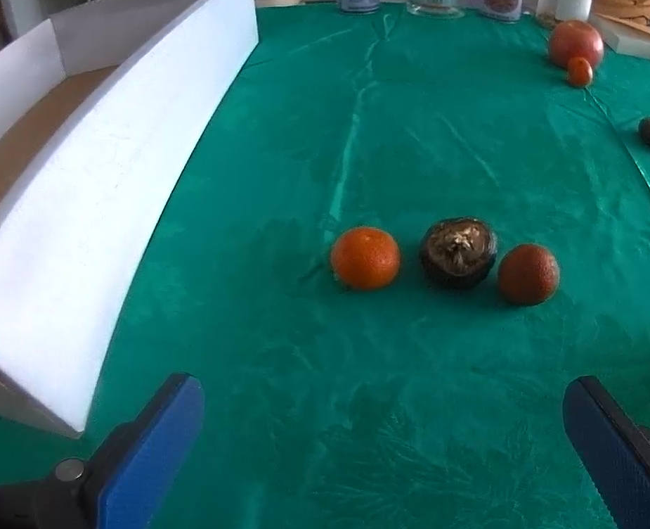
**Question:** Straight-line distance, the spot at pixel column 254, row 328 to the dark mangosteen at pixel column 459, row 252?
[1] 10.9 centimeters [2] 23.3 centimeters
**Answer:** 1

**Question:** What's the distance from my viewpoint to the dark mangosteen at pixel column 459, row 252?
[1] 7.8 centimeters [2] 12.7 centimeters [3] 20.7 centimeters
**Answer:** 3

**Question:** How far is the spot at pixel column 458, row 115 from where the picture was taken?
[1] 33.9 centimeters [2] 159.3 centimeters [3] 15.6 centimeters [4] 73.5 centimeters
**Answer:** 1

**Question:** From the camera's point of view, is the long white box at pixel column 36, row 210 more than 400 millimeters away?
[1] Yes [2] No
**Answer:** 2

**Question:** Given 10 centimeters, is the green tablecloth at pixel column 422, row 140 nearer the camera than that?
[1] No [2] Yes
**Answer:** 1

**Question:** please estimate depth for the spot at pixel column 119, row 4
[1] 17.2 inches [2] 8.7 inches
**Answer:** 1

